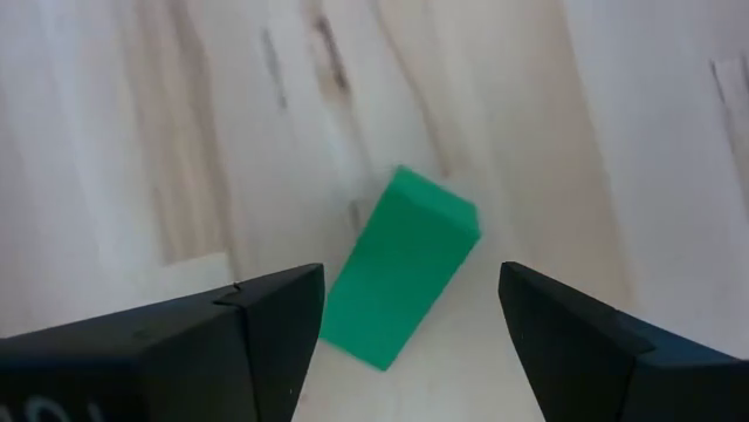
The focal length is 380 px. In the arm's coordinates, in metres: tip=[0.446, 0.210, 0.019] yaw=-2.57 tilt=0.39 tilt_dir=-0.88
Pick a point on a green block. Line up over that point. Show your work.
Green block: at (419, 236)
Going straight down, the gripper lands at: (413, 280)
Offset right in the picture ≈ 0.001 m
Offset up in the picture ≈ 0.012 m
Picture right, in the arm's axes = (cos(yaw), sin(yaw)) = (cos(-2.57), sin(-2.57)) = (-0.841, -0.541)
Picture up, in the arm's axes = (-sin(yaw), cos(yaw)) = (0.541, -0.841)
Move = offset right × picture right + offset up × picture up = 0.001 × (-0.841, -0.541) + 0.012 × (0.541, -0.841) = (0.006, -0.011) m
New position = tip + move = (0.446, 0.210) + (0.006, -0.011) = (0.452, 0.199) m
Length of the move = √(0.006² + (-0.011)²) = 0.013 m
Already lined up (within 0.02 m)? 0.013 < 0.02, so yes
